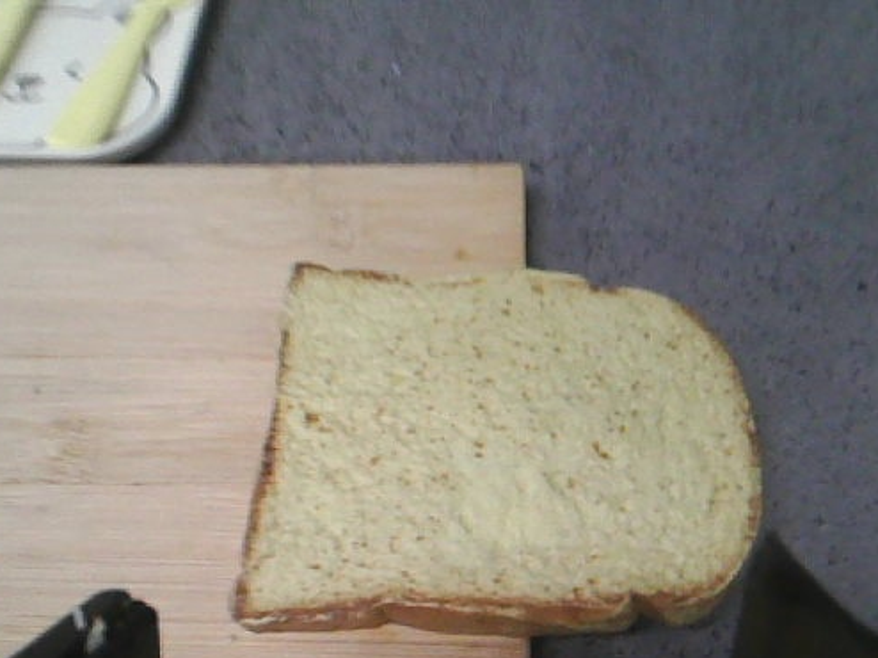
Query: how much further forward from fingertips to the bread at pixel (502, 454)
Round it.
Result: The bread at pixel (502, 454) is 5 inches ahead.
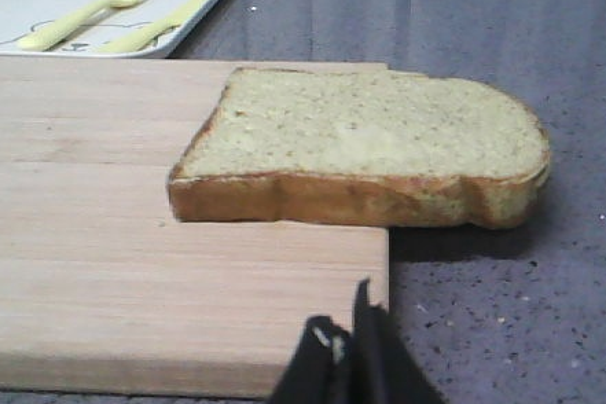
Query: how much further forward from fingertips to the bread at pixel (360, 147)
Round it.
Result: The bread at pixel (360, 147) is 6 inches ahead.
